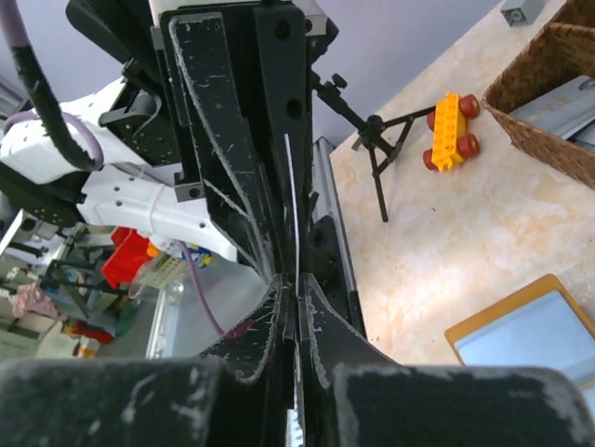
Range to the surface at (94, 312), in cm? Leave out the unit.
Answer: 355.5
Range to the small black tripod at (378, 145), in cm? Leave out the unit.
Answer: 55.4
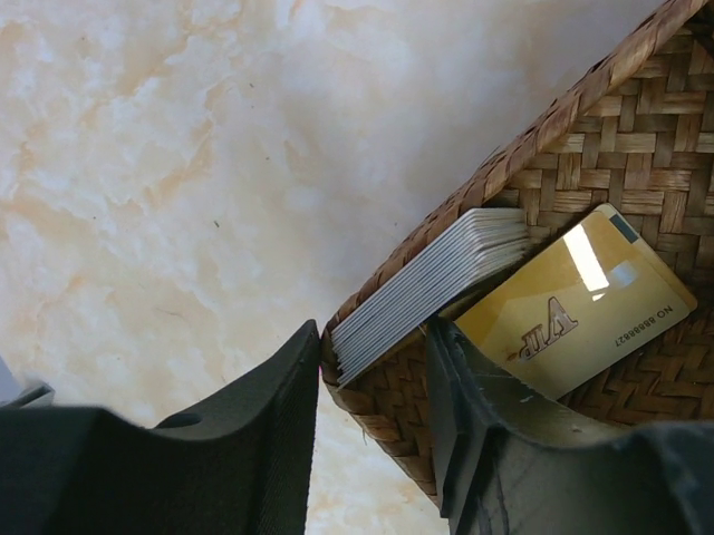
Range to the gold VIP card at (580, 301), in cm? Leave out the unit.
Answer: 17.8
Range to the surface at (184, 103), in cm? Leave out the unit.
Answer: 23.0
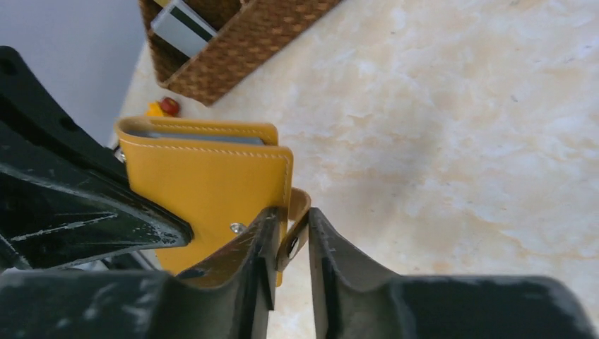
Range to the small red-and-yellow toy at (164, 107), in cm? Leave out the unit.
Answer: 45.5
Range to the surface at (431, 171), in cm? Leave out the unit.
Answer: 27.1
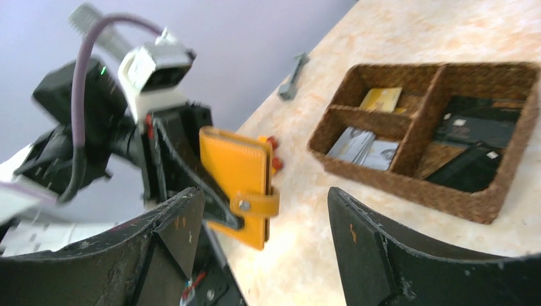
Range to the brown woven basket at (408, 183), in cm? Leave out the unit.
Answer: 34.6
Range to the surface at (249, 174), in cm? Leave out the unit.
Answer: 23.4
